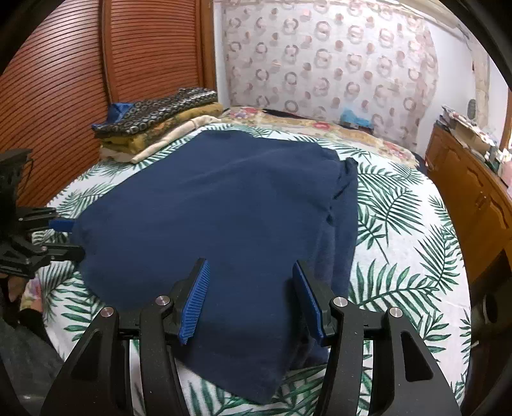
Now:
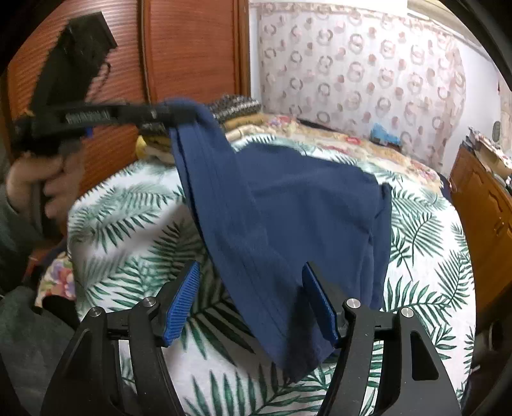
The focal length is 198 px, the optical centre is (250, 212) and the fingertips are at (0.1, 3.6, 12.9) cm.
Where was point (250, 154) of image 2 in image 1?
[201, 143]
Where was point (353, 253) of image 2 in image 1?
[306, 235]
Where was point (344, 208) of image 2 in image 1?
[297, 186]
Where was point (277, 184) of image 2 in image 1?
[225, 168]
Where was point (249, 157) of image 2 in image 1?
[200, 146]
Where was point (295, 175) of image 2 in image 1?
[244, 158]
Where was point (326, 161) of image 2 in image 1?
[281, 141]
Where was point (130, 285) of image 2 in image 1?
[79, 289]
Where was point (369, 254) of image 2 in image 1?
[327, 235]
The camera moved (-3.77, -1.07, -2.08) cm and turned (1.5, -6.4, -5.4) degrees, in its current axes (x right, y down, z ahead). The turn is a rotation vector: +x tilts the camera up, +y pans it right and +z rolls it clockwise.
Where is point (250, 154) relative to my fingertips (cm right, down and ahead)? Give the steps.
Same point in image 1: (201, 143)
Lens distortion: too large to triangulate
Depth by eye ≈ 34.1 cm
Right of the camera ≈ 0.1 cm
Down from the camera ≈ -10.2 cm
Offset = (right, down, depth) − fingertips = (0.1, -10.2, 34.1) − (0.1, 3.6, 12.9) = (0.0, -13.8, 21.2) cm
Between the fingers? no
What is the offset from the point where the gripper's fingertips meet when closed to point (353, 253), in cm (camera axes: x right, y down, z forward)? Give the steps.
Same point in image 1: (306, 235)
Lens distortion: too large to triangulate
Depth by eye ≈ 16.1 cm
Right of the camera ≈ 9.5 cm
Down from the camera ≈ 3.8 cm
Offset = (right, down, depth) − fingertips = (9.5, 3.8, 16.1) − (0.1, 3.6, 12.9) = (9.4, 0.2, 3.2) cm
Between the fingers? no
